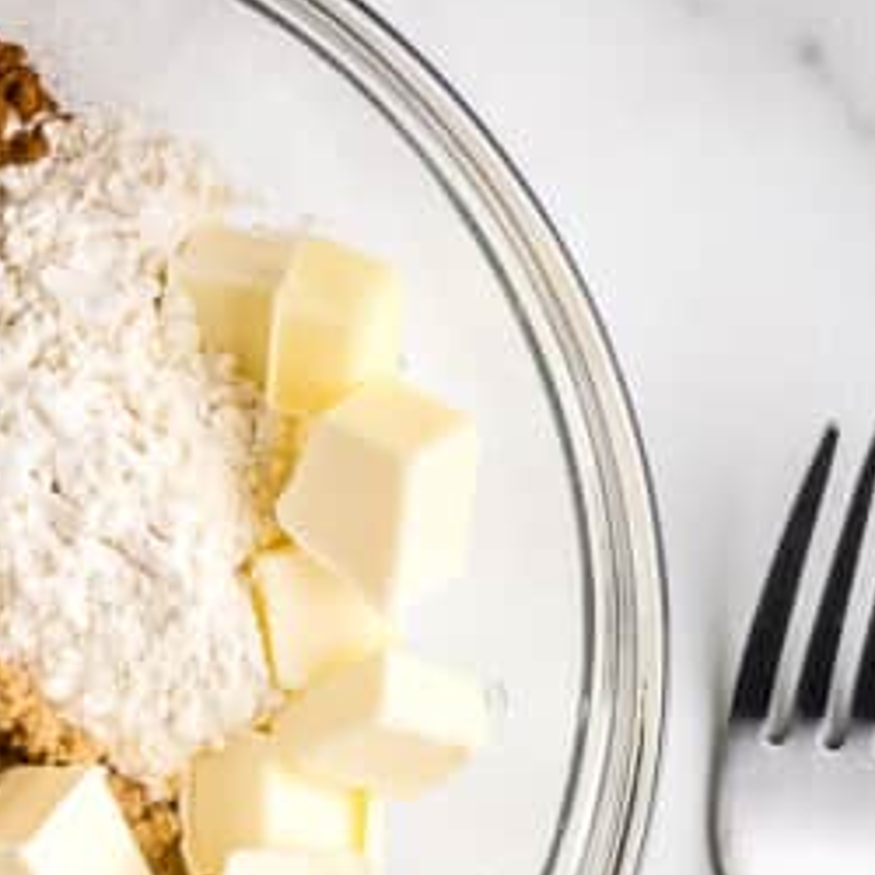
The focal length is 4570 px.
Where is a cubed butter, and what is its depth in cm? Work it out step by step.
Location: (383, 491)
Endpoints: (379, 610), (393, 379)
Apparent span = √((393 − 379)² + (610 − 379)²) = 231 px
True span ≈ 2.4 cm
Depth = focal length × true span / apparent span = 4570 × 2.4 / 231 = 47.5 cm
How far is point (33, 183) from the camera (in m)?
0.486
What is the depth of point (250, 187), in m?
0.508
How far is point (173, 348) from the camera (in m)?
0.484
